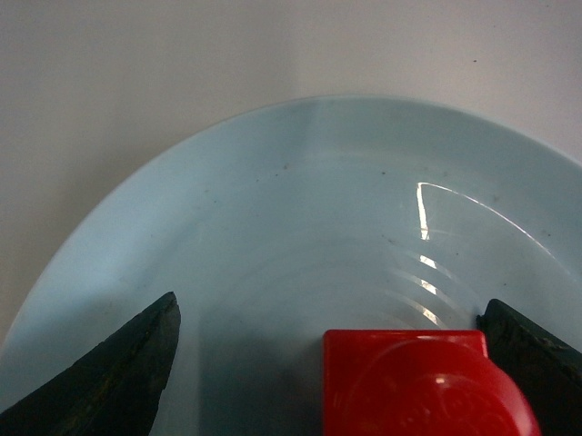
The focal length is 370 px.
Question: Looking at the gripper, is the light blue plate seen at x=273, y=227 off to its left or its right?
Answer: left

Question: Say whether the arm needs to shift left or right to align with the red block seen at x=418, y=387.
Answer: right

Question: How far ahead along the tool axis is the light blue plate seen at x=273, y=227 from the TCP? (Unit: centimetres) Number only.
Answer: 2.3

